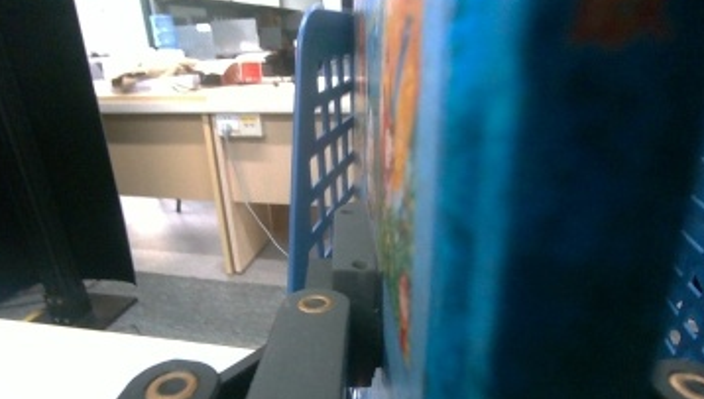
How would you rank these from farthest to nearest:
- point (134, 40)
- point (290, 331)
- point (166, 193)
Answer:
point (134, 40)
point (166, 193)
point (290, 331)

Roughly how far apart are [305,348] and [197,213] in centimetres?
247.5

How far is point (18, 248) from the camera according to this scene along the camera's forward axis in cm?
131.7

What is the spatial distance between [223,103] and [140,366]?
1251 mm

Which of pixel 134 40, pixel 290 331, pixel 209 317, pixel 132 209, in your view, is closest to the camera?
pixel 290 331

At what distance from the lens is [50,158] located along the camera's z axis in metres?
1.288

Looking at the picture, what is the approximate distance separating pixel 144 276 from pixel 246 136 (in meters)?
0.773

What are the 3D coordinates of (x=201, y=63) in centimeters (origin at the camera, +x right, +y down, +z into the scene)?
(-63.5, -57.3, 180.3)

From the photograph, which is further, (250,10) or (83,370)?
(250,10)

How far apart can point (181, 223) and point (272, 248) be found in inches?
24.25

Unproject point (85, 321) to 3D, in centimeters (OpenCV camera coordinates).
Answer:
(-93.2, 42.7, 146.9)

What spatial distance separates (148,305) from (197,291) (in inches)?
7.07

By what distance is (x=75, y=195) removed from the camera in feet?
4.405

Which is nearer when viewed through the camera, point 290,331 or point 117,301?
point 290,331

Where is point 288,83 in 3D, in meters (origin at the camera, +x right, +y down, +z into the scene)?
(-0.259, -0.469, 1.736)

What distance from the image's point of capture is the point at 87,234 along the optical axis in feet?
4.605

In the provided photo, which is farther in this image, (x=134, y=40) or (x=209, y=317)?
(x=134, y=40)

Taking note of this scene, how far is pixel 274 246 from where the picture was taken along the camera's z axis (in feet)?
6.555

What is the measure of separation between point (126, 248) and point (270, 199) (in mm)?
525

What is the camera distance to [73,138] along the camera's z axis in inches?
49.99

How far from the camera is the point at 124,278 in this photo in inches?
58.63

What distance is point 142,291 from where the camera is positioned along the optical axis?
1663 millimetres

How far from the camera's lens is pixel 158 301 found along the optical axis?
1595 millimetres
